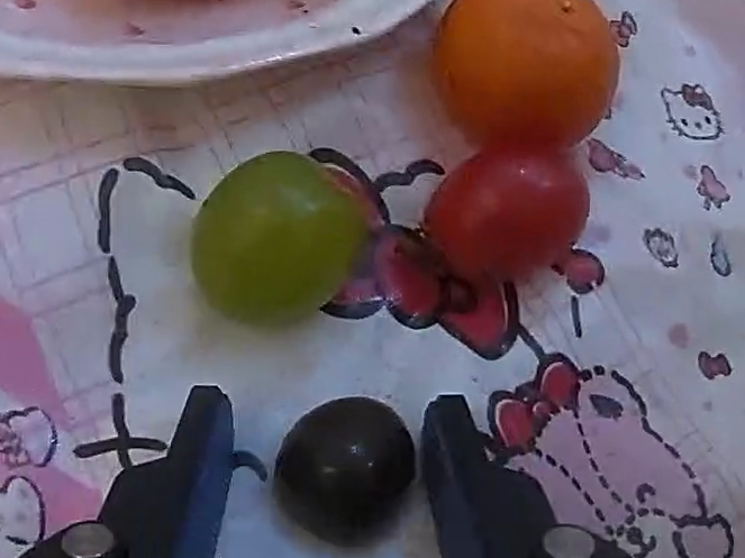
If I'm looking through this camera, how far away is the white plate, in inches?
Answer: about 5.0 in
Could you tell me the width of the green grape @ x=279, y=236, in inches?
Answer: about 1.2 in
Compare the dark grape @ x=346, y=468 with the red tomato: which one is closer to the camera?
Answer: the dark grape
Depth of the green grape @ x=279, y=236 from the viewer, in inches?
Answer: about 4.8 in
Give the 3D distance separating the red tomato @ x=507, y=213 and the green grape @ x=279, y=236. Report lengths in inches.
Answer: about 1.8 in
